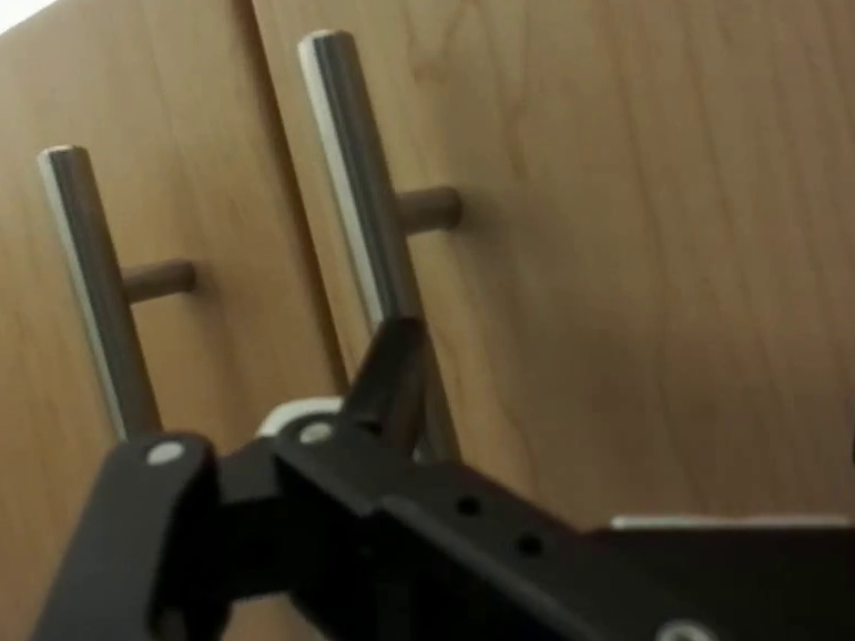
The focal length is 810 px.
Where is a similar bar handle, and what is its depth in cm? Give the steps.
Position in the image: (97, 294)
Endpoints: (76, 297), (193, 265)
Span in pixels = sqrt((193 - 76)^2 + (297 - 265)^2) = 121 px
Actual span ≈ 3.1 cm
Distance = focal length * actual span / span in pixels = 810 * 3.1 / 121 = 20.8 cm
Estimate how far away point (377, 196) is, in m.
0.159
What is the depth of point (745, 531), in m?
0.096
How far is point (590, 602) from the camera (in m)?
0.074
